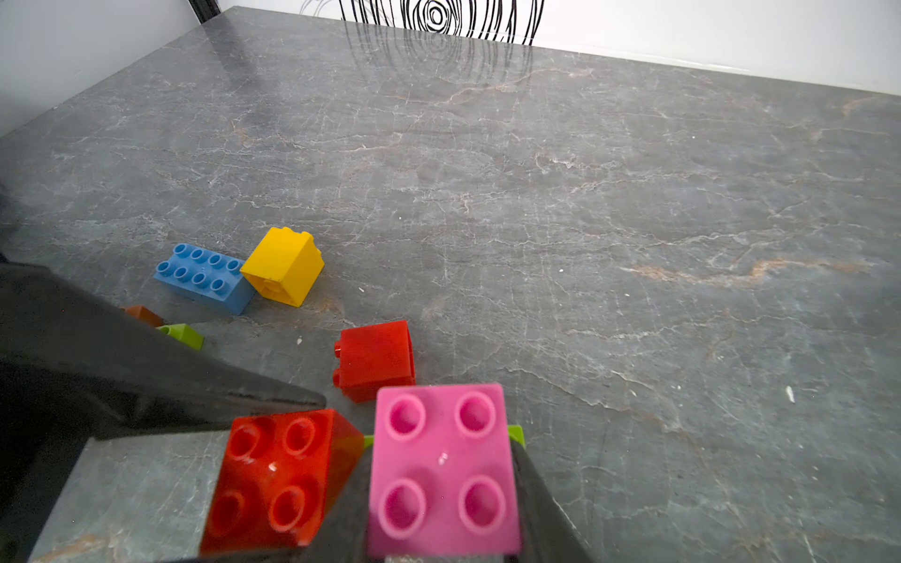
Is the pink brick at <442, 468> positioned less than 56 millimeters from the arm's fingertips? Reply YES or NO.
YES
